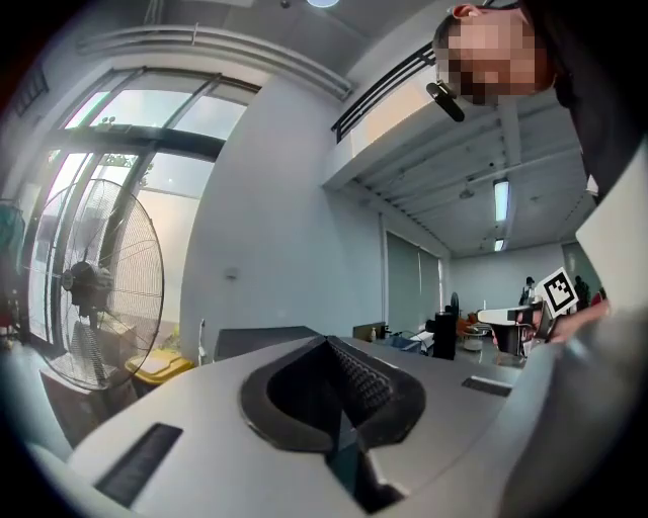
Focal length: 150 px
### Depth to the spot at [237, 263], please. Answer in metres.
1.193 m

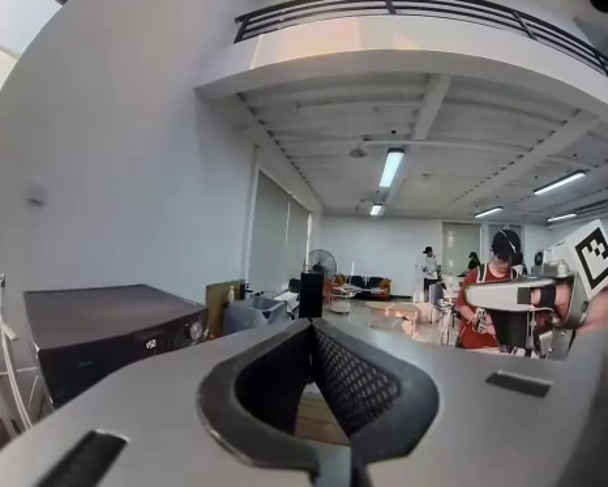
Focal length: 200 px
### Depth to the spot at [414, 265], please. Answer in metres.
5.136 m

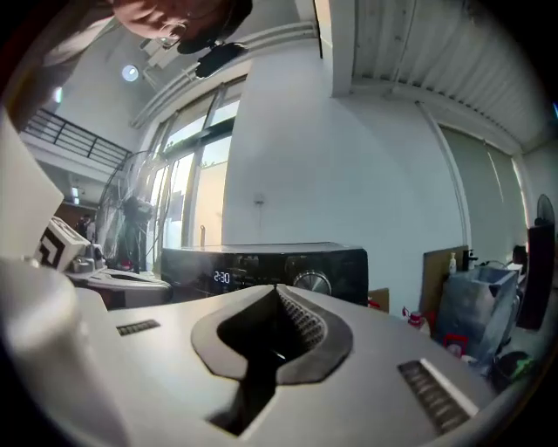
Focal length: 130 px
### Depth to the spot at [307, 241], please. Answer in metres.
1.003 m

